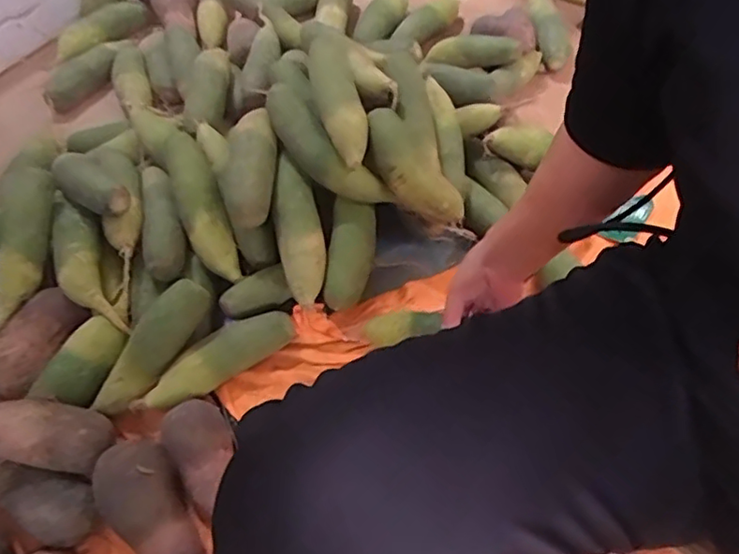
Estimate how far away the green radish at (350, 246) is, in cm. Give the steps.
Opposite edges: (356, 201), (343, 310)
Real size: about 14.6 cm
Size in pixels = sqrt((356 - 343)^2 + (310 - 201)^2) = 110 px
Focal length: about 590 px
Distance from the camera = focal length * real size / size in pixels = 590 * 14.6 / 110 = 78.3 cm
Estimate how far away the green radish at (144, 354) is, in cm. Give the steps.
Opposite edges: (197, 282), (104, 413)
Real size: about 18.8 cm
Size in pixels = sqrt((197 - 104)^2 + (413 - 282)^2) = 161 px
Distance from the camera = focal length * real size / size in pixels = 590 * 18.8 / 161 = 68.9 cm
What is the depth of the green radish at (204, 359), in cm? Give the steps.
Opposite edges: (136, 408), (289, 314)
Real size: about 21.9 cm
Size in pixels = sqrt((289 - 136)^2 + (408 - 314)^2) = 180 px
Distance from the camera = focal length * real size / size in pixels = 590 * 21.9 / 180 = 71.8 cm
